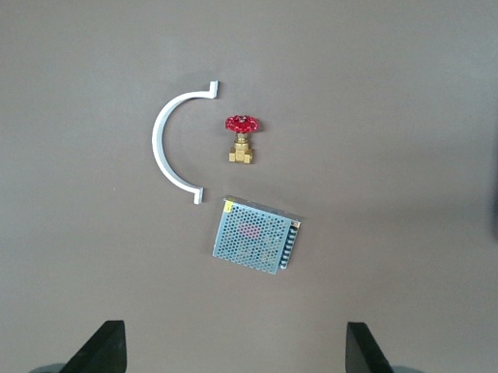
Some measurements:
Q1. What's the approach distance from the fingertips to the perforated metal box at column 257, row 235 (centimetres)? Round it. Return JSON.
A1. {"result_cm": 45}

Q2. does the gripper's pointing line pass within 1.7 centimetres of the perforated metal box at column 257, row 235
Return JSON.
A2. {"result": false}

